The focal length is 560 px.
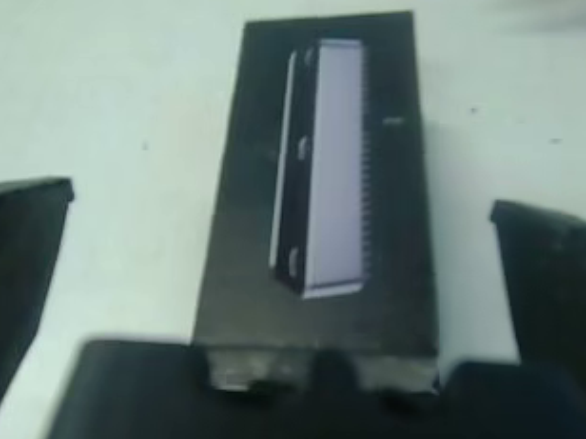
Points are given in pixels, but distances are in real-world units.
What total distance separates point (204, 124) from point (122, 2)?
0.270 feet

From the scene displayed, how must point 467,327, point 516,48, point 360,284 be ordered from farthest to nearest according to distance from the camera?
point 516,48
point 467,327
point 360,284

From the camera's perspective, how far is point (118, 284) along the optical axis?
18.5cm

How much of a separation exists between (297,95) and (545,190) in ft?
0.322

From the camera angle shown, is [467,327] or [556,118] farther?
[556,118]

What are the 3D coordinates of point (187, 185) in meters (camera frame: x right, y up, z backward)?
(-0.039, 0.012, -0.205)

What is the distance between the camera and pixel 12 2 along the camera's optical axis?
25.7cm

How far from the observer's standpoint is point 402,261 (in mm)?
132

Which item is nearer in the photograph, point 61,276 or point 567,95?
point 61,276

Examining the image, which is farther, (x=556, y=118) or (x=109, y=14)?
(x=109, y=14)

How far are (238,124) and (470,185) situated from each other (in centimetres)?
9.1

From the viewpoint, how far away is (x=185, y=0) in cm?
25.6

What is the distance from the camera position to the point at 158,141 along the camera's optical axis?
215mm

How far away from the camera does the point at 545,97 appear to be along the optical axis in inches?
8.75

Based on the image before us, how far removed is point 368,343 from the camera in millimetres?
121

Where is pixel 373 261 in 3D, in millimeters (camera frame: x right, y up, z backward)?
(19, -10, -133)

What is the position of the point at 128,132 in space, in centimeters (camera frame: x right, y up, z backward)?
(-6.4, 3.4, -21.8)

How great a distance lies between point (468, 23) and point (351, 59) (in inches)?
3.91

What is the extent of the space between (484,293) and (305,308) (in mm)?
82

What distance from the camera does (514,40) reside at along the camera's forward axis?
238 millimetres

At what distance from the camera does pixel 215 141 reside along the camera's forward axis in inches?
8.45

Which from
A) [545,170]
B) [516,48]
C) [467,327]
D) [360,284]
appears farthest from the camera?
[516,48]

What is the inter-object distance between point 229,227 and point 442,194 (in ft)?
0.304
